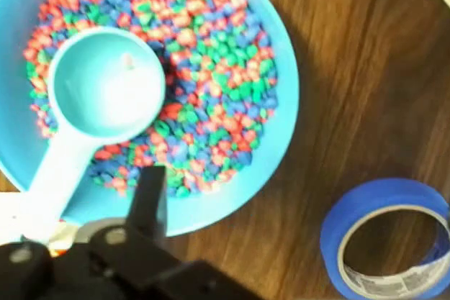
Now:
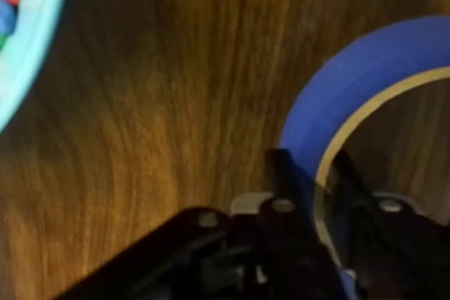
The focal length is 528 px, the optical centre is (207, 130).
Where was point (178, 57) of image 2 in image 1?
[293, 164]
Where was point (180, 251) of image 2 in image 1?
on the gripper
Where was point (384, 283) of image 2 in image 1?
on the gripper
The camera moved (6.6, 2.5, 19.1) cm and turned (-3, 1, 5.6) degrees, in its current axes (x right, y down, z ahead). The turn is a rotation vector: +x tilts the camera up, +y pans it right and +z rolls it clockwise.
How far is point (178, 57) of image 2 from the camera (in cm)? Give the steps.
In image 1: (293, 164)
Lens distortion: small
Corrected for the turn = (293, 164) rotated by (3, -1, -5.6) degrees = (285, 128)
Disparity in x = 285 - 178 = 107 px
Pixels from centre = 285 - 207 = 78 px
Depth = (focal length * move right - pixels from centre * move ahead) / disparity = (528 * 6.6 - 78 * 19.1) / 107 = (3484.8 - 1489.8) / 107 = 1995 / 107 = 18.6 cm
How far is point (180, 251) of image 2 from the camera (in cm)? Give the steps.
In image 1: it moves with the camera, so can't triangulate
Depth ≈ 10.8 cm
